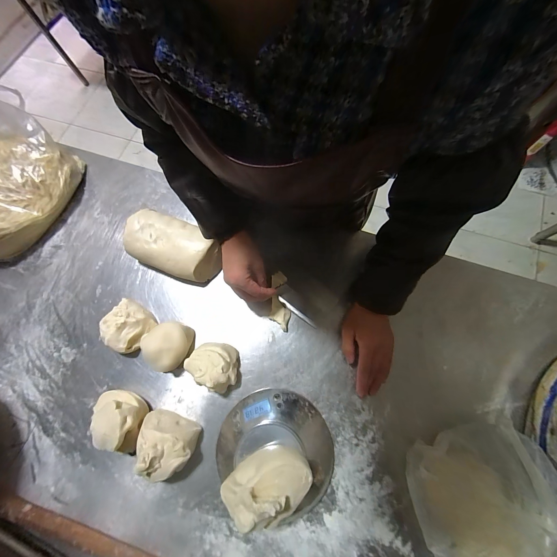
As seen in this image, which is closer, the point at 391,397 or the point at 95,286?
the point at 391,397

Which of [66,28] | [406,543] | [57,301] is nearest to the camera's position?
[406,543]

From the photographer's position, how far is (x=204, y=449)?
1.446 feet

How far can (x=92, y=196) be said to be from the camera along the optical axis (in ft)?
2.05

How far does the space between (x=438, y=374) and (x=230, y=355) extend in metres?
0.37

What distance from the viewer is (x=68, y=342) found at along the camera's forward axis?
51.8 cm

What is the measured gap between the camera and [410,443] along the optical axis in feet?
1.37

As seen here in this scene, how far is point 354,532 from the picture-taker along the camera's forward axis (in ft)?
1.30

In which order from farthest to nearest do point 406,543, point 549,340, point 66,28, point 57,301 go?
point 66,28
point 57,301
point 549,340
point 406,543

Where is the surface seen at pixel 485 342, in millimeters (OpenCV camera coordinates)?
(376, 115, 460)

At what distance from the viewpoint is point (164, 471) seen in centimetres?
39.5

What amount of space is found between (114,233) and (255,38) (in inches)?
22.02

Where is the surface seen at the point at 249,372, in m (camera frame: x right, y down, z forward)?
(-0.054, 0.179, 0.482)

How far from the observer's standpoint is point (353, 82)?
170mm

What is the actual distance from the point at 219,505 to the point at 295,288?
15.26 inches

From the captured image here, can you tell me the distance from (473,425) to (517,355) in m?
0.16

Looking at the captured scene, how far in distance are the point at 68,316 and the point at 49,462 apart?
0.26 meters

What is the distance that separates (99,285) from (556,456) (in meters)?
0.83

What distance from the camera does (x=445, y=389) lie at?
1.451 feet

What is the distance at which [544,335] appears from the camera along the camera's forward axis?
1.515 feet

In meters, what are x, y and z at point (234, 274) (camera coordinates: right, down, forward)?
(-0.071, -0.006, 0.409)

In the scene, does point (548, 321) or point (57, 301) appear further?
point (57, 301)

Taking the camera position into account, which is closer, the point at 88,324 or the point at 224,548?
the point at 224,548
